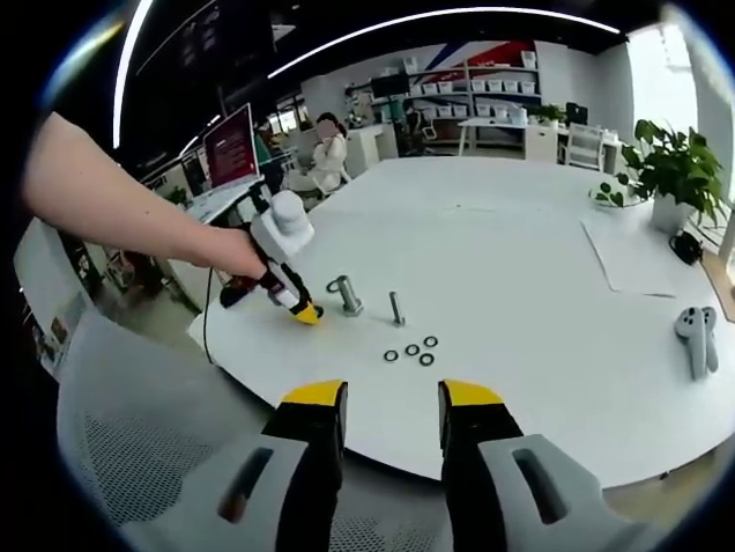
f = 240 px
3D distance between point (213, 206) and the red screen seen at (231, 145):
0.230 meters
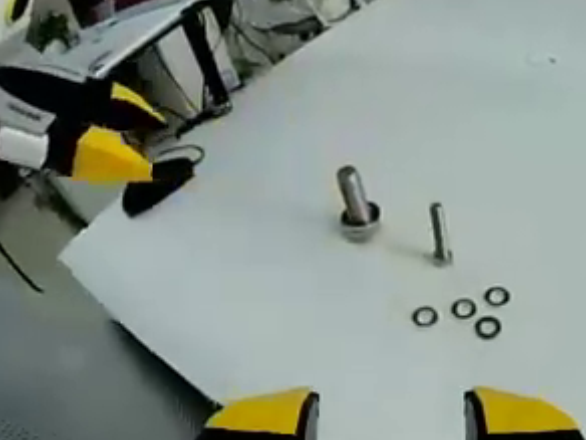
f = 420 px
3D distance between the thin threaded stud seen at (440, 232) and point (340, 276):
0.094 meters
